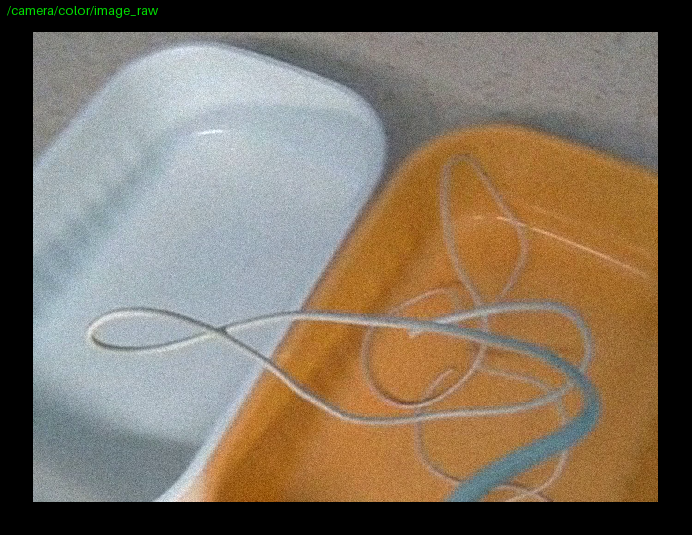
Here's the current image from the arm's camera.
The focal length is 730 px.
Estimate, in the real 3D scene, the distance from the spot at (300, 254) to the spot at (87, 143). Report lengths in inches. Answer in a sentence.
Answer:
Measured point to point, the spot at (300, 254) and the spot at (87, 143) are 5.0 inches apart.
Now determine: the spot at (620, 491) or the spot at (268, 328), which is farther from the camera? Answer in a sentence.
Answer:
Out of the spot at (620, 491) and the spot at (268, 328), the one further from the camera is the spot at (268, 328).
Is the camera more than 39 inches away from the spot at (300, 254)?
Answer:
no
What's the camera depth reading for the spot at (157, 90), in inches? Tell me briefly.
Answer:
The spot at (157, 90) is at a depth of 16.2 inches.
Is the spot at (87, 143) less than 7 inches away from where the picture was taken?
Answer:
no
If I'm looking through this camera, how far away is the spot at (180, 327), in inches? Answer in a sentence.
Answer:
The camera sees the spot at (180, 327) at a depth of 15.3 inches.
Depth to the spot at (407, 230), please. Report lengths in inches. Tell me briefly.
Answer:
The spot at (407, 230) sits 14.3 inches from the camera.
